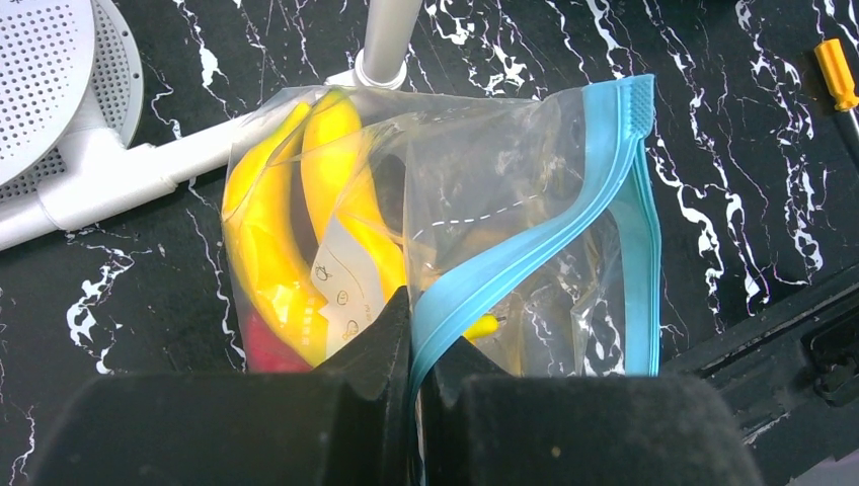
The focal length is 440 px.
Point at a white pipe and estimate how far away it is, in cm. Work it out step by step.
Pixel: (383, 41)
Endpoints: (365, 35), (408, 44)
Apparent span = √((408 − 365)² + (44 − 35)²) = 44 px
Actual span ≈ 2.4 cm
Distance = focal length × actual span / apparent span = 440 × 2.4 / 44 = 24.0 cm
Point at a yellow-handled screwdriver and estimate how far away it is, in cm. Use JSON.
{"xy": [837, 73], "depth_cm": 41.4}
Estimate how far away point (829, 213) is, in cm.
41.6
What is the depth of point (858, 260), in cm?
42.0
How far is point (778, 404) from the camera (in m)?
0.391
